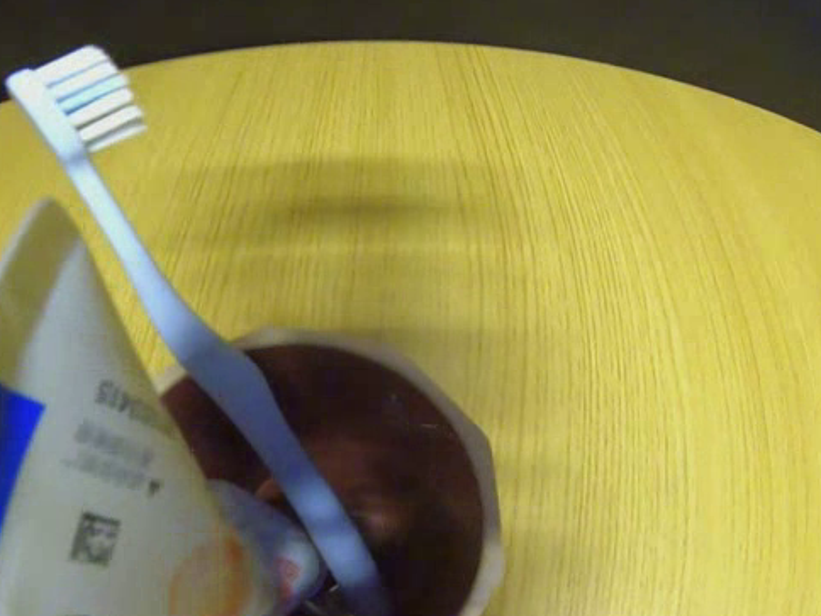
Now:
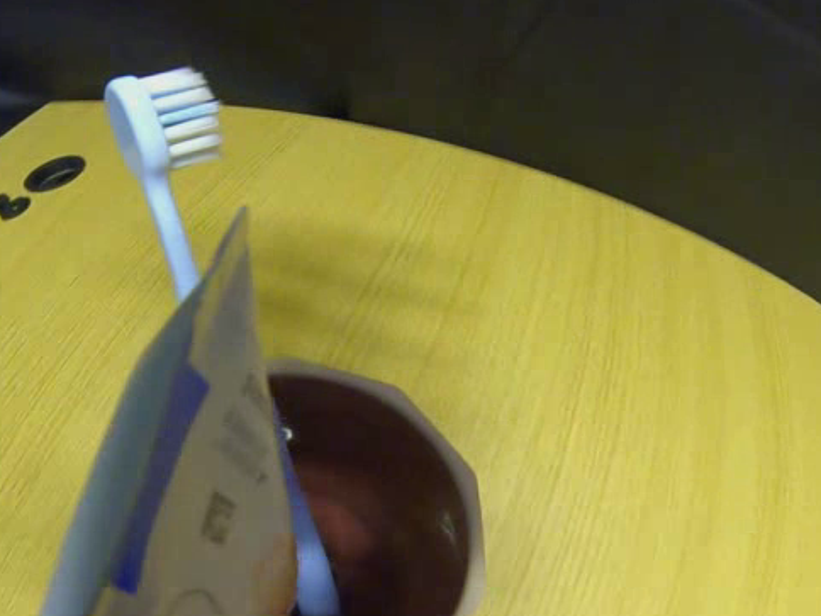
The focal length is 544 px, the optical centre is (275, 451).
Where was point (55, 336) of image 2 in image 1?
out of view
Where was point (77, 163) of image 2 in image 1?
out of view
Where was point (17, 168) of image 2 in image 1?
out of view
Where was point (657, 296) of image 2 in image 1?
[276, 120]
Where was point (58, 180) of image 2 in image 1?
out of view
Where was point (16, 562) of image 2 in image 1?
out of view
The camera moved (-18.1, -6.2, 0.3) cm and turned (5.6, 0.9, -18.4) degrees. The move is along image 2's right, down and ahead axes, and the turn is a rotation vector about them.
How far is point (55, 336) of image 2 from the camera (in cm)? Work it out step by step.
Match in image 1: out of view, so can't triangulate
Estimated depth ~ 29.5 cm
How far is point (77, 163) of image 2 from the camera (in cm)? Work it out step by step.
Match in image 1: out of view, so can't triangulate
Estimated depth ~ 37.4 cm
